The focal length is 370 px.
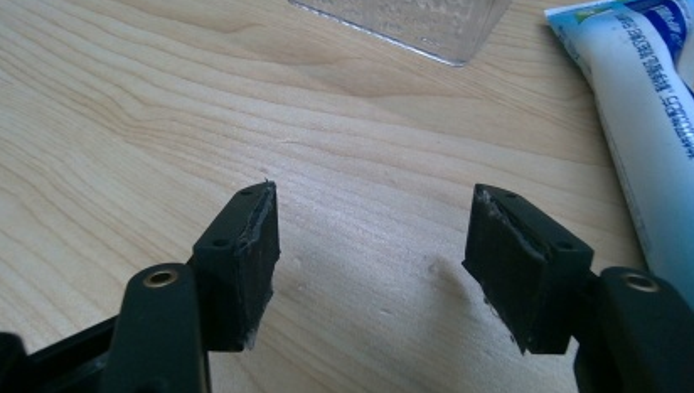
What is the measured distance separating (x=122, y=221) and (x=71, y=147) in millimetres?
44

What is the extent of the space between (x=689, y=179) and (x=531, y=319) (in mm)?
66

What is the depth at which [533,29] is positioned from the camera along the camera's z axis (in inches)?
6.90

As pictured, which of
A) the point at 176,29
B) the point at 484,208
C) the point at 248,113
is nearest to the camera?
the point at 484,208

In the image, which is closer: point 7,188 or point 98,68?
point 7,188

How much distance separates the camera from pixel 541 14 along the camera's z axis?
181 mm

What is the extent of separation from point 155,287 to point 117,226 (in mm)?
78

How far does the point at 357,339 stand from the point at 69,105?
0.152 metres

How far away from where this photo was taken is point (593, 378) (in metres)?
0.062

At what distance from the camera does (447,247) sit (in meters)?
0.120

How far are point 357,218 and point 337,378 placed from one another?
50 mm

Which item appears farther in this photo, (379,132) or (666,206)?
(379,132)

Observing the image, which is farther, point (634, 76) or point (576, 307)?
point (634, 76)

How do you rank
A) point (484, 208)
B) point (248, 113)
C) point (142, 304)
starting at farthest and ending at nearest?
point (248, 113) → point (484, 208) → point (142, 304)

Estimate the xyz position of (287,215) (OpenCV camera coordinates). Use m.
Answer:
(-0.021, 0.006, 0.126)

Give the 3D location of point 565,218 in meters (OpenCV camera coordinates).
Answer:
(0.074, 0.007, 0.125)

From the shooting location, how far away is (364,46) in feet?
0.556

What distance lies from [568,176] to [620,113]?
0.025 meters

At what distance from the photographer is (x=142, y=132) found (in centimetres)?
14.5

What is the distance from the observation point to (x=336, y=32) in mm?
175

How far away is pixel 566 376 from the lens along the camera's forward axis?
10.1 centimetres

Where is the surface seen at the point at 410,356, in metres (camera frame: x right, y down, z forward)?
(0.018, 0.045, 0.103)

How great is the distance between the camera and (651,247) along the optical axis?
4.20 inches
